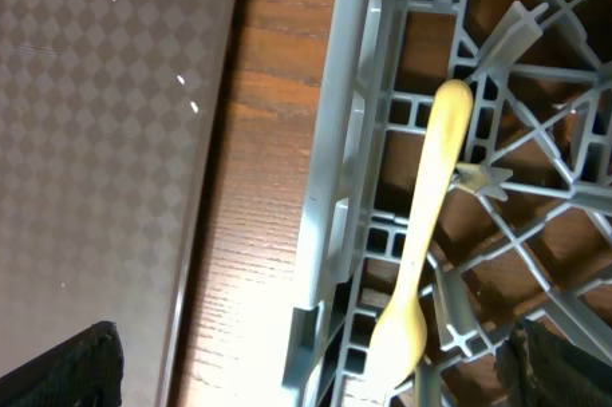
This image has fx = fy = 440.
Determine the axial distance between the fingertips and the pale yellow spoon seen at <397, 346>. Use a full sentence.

Only counting the approach direction, the pale yellow spoon seen at <397, 346> is forward of the fingertip plane by 9.0 cm.

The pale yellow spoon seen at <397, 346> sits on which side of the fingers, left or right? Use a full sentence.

Measured against the claw, the pale yellow spoon seen at <397, 346> lies right.

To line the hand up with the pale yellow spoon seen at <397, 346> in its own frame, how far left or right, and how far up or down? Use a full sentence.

The sideways and vertical offset from the gripper's axis to the pale yellow spoon seen at <397, 346> is 4.4 cm to the right and 8.1 cm down.

